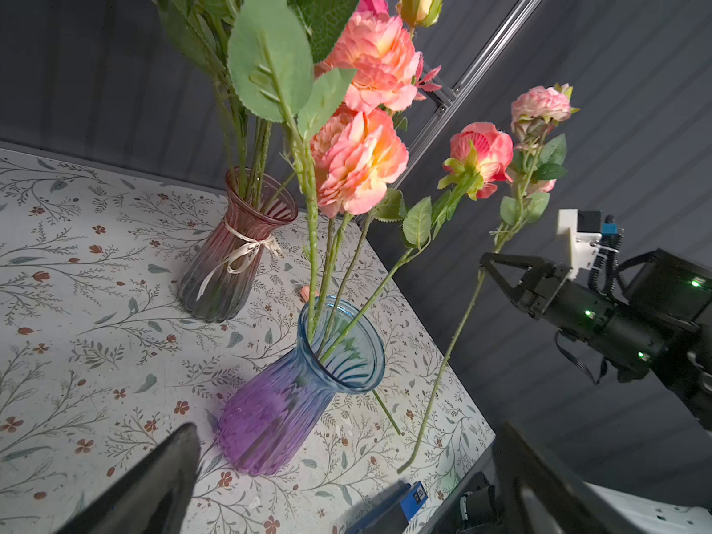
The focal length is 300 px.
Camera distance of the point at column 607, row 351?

0.352 m

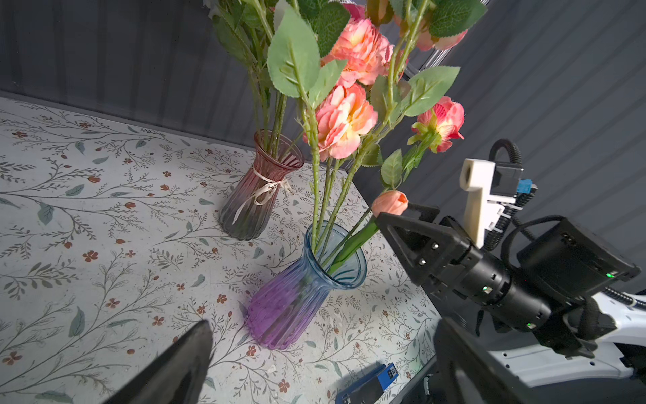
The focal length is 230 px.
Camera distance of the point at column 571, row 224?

0.220 m

